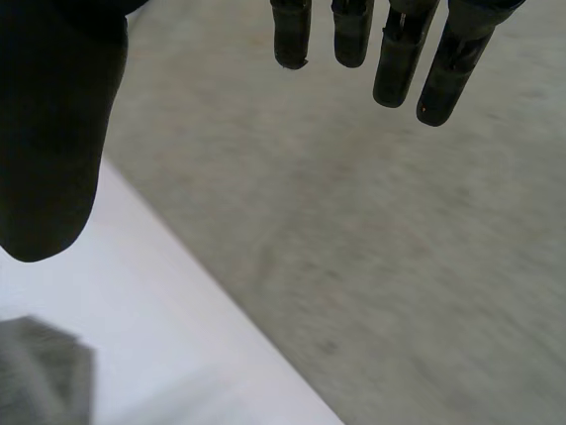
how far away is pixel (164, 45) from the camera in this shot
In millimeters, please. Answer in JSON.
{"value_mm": 824}
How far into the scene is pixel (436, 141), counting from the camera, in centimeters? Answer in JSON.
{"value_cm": 61.0}
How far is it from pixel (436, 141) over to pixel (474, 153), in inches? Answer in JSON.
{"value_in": 2.2}
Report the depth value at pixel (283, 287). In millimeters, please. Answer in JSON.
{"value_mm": 696}
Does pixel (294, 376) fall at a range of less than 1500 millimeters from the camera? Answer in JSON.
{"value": true}
